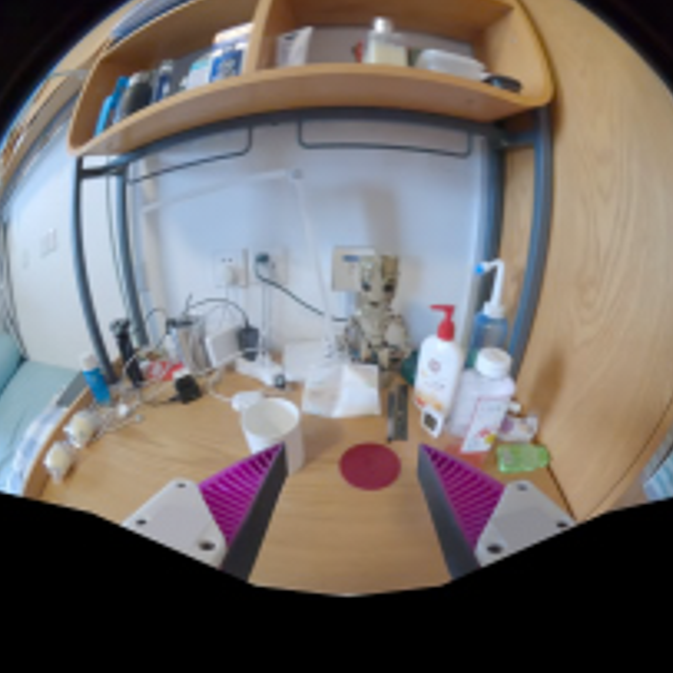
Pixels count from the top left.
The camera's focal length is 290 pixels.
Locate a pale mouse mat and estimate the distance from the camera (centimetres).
No pale mouse mat in view, so I can't say.
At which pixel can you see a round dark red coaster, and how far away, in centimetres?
(372, 465), 38.0 centimeters
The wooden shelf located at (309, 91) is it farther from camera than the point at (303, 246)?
Nope.
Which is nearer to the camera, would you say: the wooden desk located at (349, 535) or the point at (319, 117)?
Looks like the wooden desk located at (349, 535).
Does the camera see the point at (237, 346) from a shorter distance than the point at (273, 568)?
Nope.
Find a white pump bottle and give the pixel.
(442, 356)
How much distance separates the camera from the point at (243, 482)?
It's about 10.7 centimeters away.
